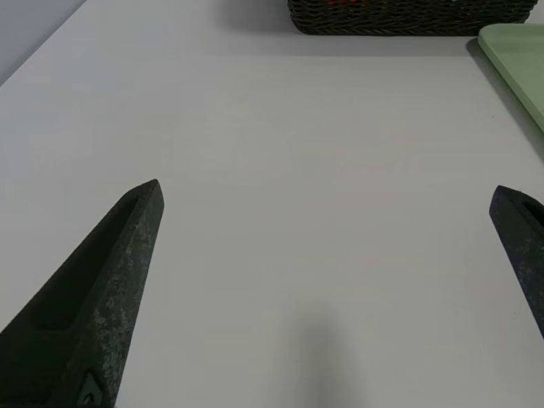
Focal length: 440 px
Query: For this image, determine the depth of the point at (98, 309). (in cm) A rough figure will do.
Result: roughly 8 cm
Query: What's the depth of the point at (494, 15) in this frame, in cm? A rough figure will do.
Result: roughly 42 cm
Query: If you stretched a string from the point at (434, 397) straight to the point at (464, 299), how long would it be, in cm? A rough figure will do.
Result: roughly 5 cm
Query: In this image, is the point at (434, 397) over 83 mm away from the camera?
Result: yes
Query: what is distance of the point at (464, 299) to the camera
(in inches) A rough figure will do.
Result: roughly 8 in
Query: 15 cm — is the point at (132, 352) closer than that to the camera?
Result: no
